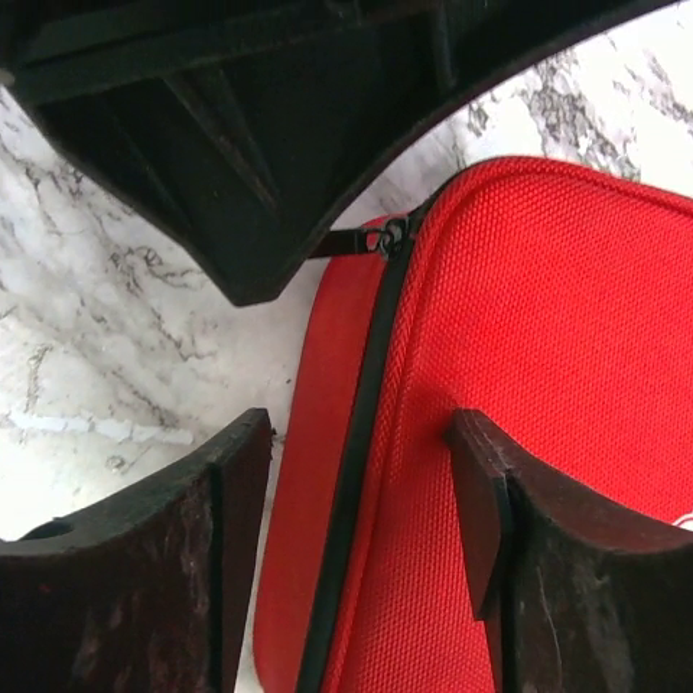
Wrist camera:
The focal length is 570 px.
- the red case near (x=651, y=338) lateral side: Right.
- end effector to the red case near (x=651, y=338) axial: 27 mm.
